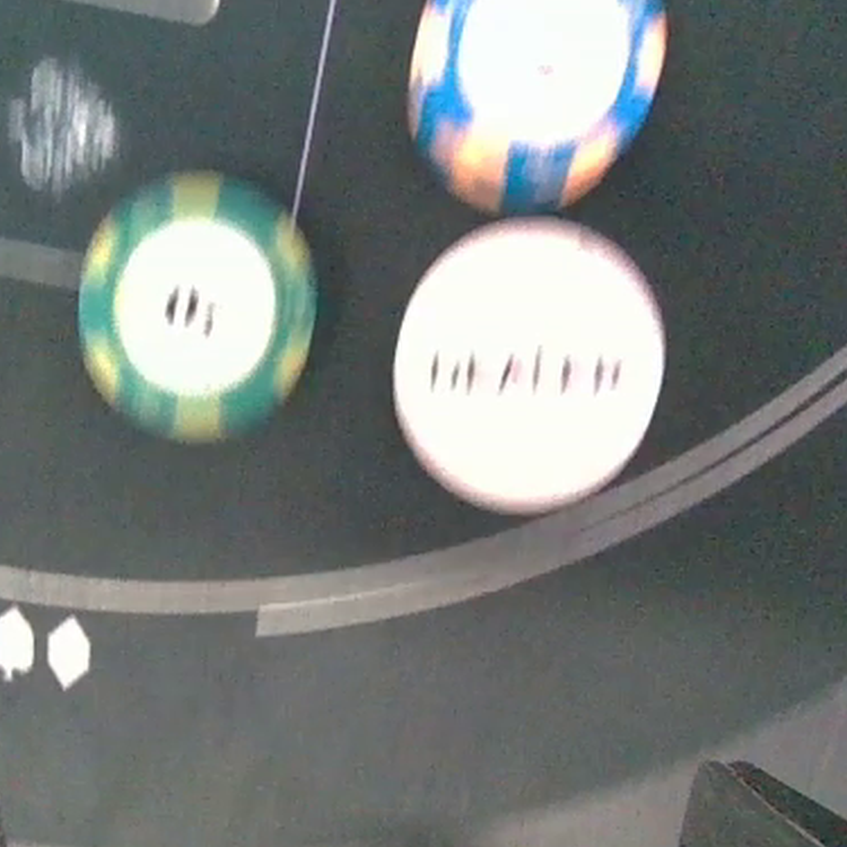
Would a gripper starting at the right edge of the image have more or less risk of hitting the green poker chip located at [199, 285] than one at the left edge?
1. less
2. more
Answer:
1.
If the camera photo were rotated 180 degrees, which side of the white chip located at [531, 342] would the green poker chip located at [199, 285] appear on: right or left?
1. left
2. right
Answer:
2.
